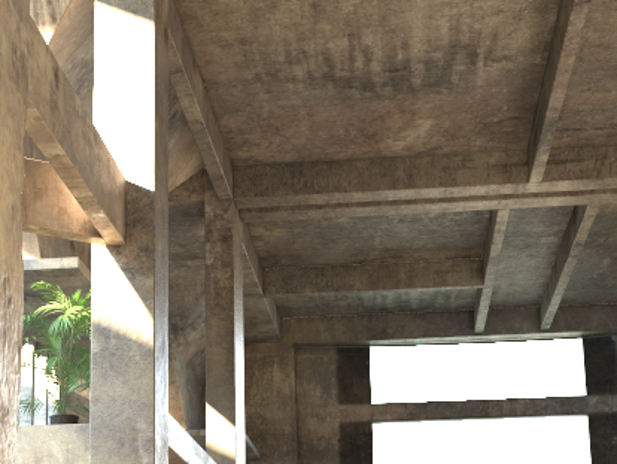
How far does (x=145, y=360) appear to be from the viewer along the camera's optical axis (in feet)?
40.1

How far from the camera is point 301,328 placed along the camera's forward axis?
29.2m

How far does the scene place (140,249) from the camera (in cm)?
1258

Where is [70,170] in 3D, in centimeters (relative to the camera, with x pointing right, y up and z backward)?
(-195, 49, -1078)

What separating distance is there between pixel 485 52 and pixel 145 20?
553cm

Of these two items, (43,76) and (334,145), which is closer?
(43,76)

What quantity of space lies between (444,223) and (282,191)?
4155 millimetres

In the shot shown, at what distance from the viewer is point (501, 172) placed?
20.3m

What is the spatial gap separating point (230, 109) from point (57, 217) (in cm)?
676

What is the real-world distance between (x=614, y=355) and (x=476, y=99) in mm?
12019

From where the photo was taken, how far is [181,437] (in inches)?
588

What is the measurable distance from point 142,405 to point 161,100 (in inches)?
127

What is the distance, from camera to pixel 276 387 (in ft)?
94.5

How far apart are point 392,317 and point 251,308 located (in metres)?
4.07

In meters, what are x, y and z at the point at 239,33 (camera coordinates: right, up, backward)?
(-0.87, 2.42, -16.57)

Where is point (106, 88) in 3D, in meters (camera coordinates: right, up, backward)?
(-2.00, 1.40, -13.14)

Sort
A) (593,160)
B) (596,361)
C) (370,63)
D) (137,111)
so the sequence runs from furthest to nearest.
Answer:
(596,361)
(593,160)
(370,63)
(137,111)

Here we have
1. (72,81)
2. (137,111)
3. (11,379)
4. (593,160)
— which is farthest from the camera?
(593,160)

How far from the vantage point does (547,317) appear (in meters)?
27.7

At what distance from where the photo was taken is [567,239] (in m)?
23.9

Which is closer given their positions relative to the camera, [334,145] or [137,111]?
[137,111]

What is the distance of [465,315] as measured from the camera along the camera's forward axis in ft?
95.2

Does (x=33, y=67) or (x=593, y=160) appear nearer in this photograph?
(x=33, y=67)
